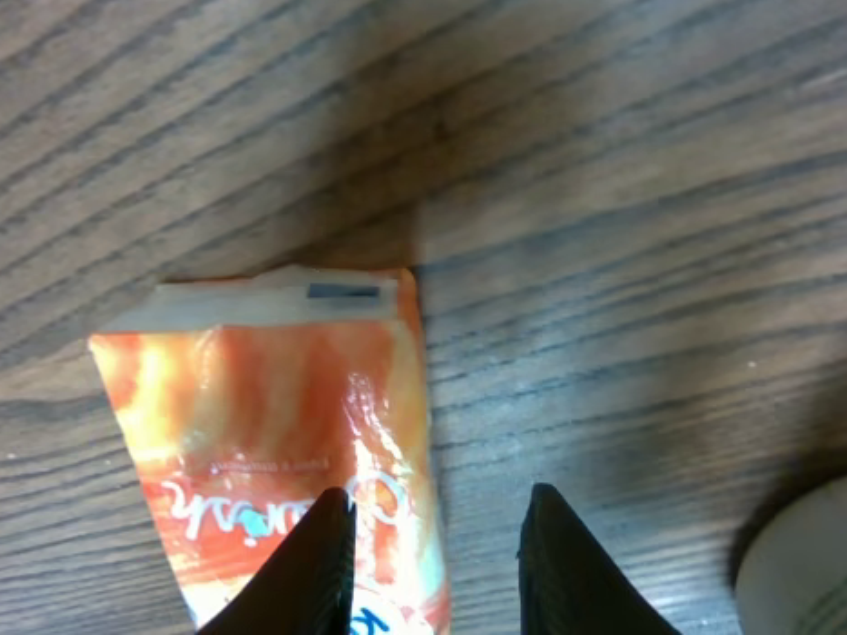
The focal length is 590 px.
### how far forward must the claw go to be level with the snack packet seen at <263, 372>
0.6cm in the pointing direction.

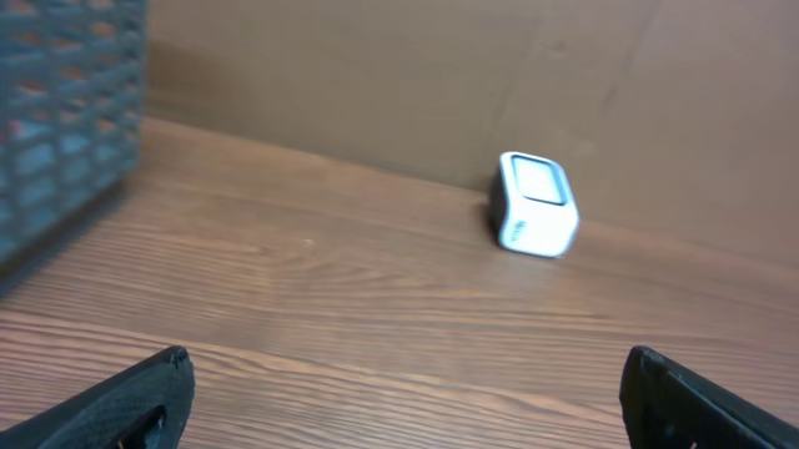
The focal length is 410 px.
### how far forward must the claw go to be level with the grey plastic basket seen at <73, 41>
22.4cm in the pointing direction.

